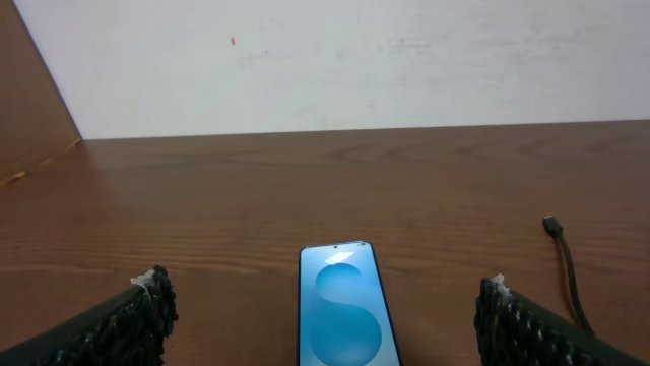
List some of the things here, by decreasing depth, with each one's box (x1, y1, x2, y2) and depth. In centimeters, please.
1. black cable: [542, 216, 594, 334], 34.2 cm
2. blue screen smartphone: [298, 241, 401, 366], 26.2 cm

